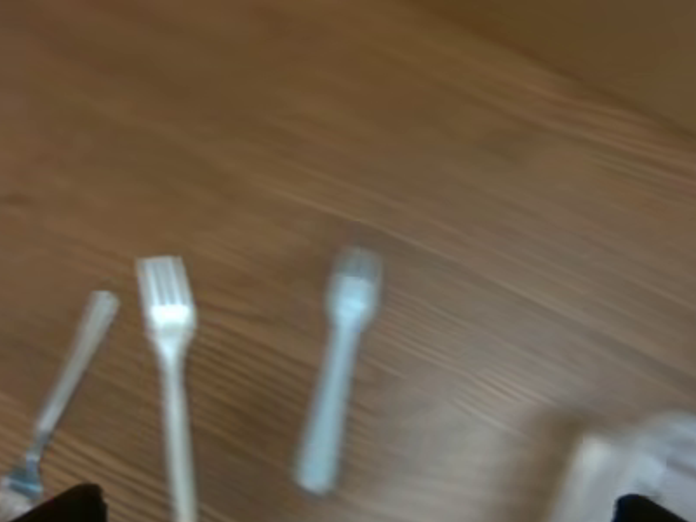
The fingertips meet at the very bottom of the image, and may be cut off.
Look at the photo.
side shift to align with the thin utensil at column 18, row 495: left 213 mm
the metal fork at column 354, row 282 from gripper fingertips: 288 mm
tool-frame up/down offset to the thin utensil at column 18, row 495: down 182 mm
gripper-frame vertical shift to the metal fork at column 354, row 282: down 76 mm
